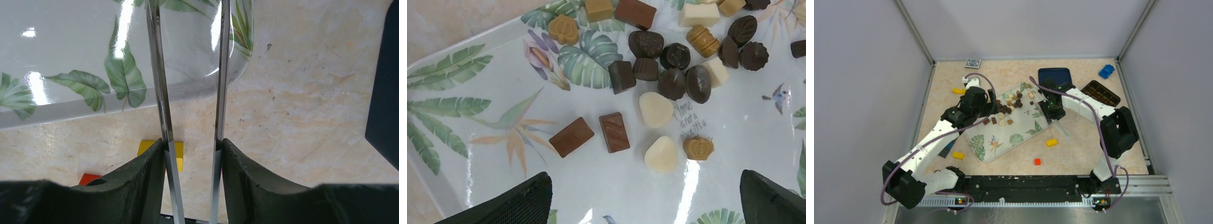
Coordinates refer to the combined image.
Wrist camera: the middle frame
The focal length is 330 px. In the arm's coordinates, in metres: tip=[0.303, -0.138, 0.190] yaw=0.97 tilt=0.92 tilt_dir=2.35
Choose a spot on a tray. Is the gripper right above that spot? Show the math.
Tray: pixel (435, 152)
Where the gripper would land: (604, 162)
Gap right in the image ≈ -0.146 m
Gap up in the image ≈ 0.009 m
Image right, in the arm's axes = (cos(yaw), sin(yaw)) = (cos(0.97), sin(0.97)) = (0.565, 0.825)
Image up, in the arm's axes = (-sin(yaw), cos(yaw)) = (-0.825, 0.565)
Move = gap right × image right + gap up × image up = -0.146 × (0.565, 0.825) + 0.009 × (-0.825, 0.565) = (-0.090, -0.115) m
New position = tip + move = (0.303, -0.138) + (-0.090, -0.115) = (0.213, -0.253) m
Distance to move = √((-0.090)² + (-0.115)²) = 0.146 m
Lined up (within 0.02 m)? 0.146 ≥ 0.02, so no
